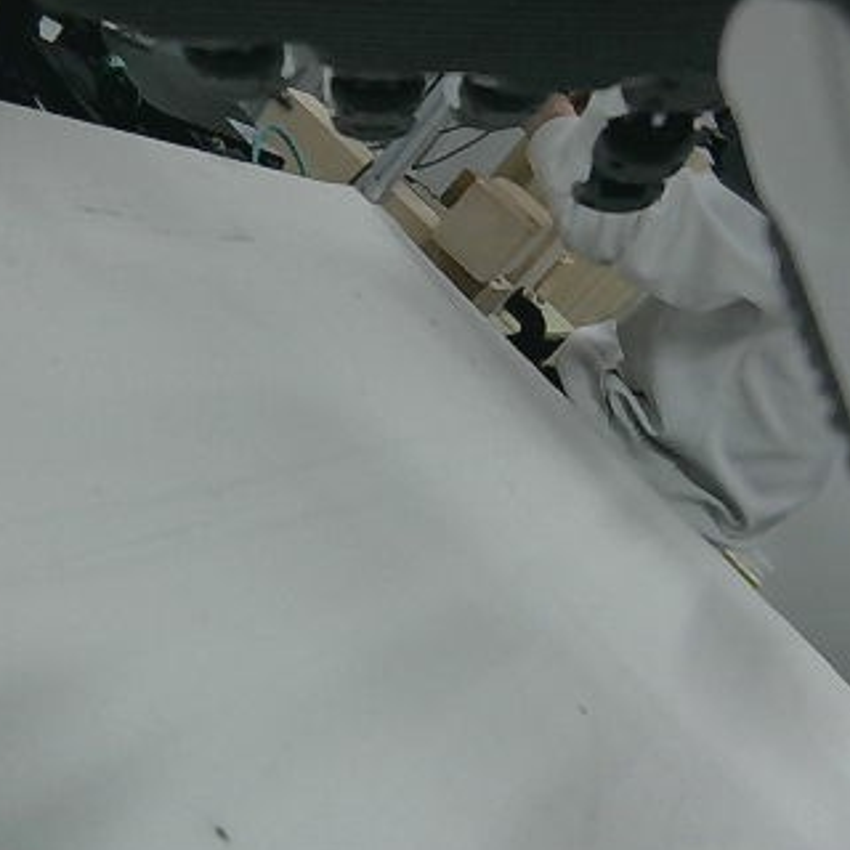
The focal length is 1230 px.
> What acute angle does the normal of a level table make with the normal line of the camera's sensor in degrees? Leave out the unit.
72
